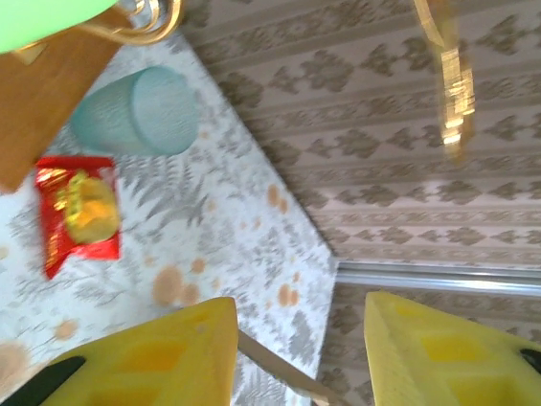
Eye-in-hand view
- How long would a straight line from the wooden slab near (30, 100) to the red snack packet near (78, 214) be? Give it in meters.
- Straight line: 0.099m.
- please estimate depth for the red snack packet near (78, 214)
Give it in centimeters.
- Roughly 31.6cm from the viewpoint.
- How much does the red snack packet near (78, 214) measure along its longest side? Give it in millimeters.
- around 90mm
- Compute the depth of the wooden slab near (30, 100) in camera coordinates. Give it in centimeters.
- It's roughly 29.6cm from the lens.
